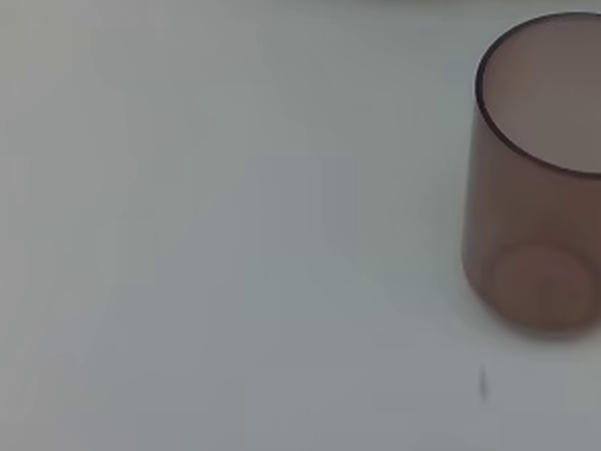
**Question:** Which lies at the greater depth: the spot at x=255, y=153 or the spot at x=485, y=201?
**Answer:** The spot at x=255, y=153

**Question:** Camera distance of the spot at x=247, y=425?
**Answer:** 41.2 centimeters

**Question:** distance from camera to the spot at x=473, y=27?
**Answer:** 51.6 centimeters

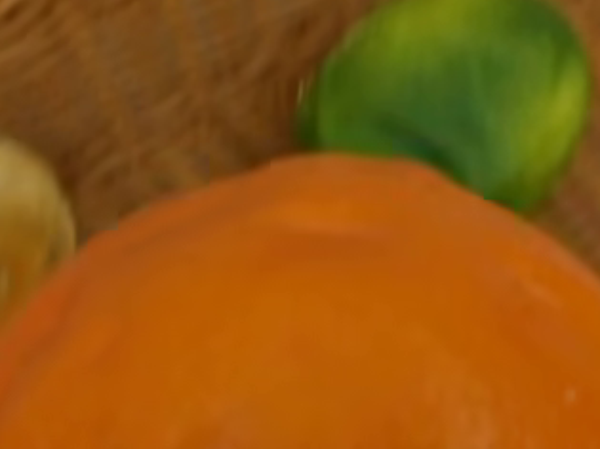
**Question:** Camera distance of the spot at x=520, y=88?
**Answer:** 24.3 centimeters

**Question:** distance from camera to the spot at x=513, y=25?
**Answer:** 24.9 centimeters

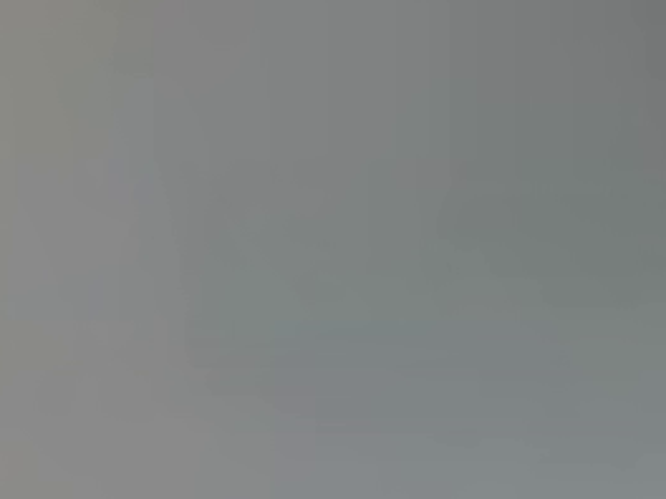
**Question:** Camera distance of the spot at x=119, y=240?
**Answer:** 31.3 centimeters

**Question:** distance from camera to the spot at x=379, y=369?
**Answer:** 30.8 centimeters

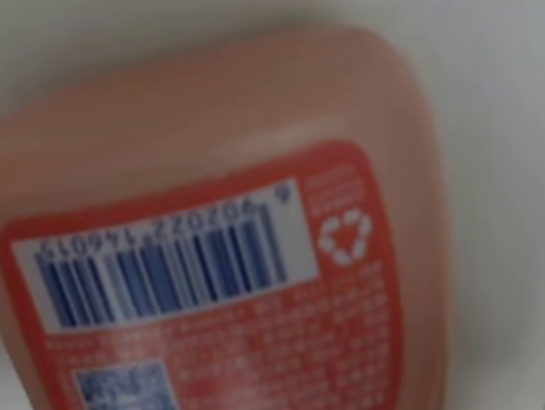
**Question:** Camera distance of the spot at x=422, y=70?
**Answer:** 12.9 centimeters

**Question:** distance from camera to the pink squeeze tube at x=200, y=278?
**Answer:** 10.5 centimeters

